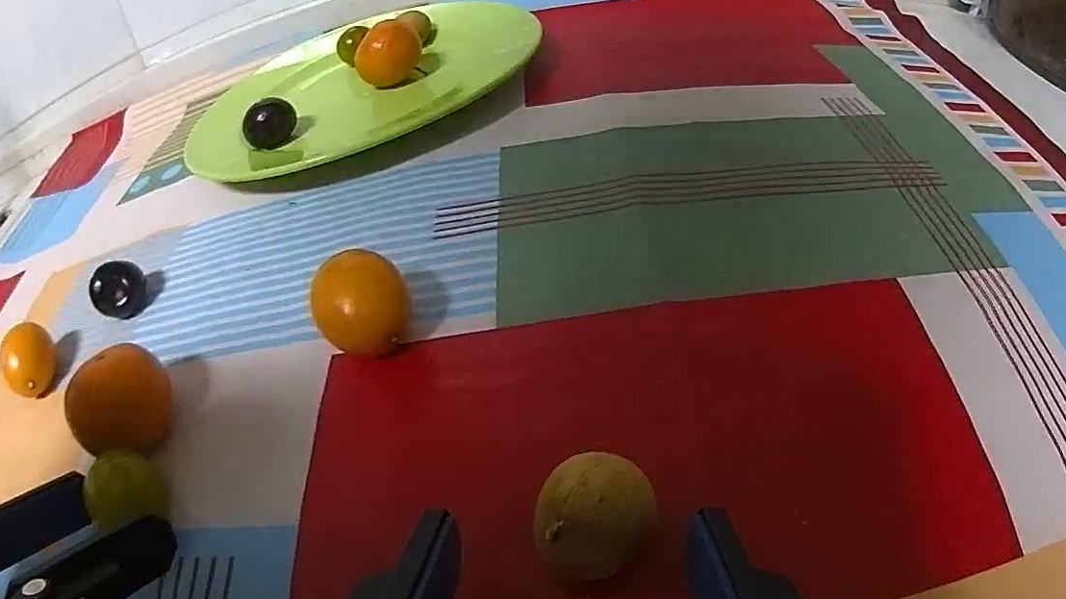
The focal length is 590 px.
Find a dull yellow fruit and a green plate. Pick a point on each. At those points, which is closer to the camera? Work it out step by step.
Dull yellow fruit: pixel (598, 514), depth ~ 11.5 cm
Green plate: pixel (486, 41), depth ~ 31.2 cm
Depths: 11.5 < 31.2
Answer: dull yellow fruit
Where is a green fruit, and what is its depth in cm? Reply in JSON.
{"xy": [122, 488], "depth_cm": 13.2}
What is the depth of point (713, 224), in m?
0.200
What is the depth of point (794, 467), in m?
0.140
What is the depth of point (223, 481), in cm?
15.5
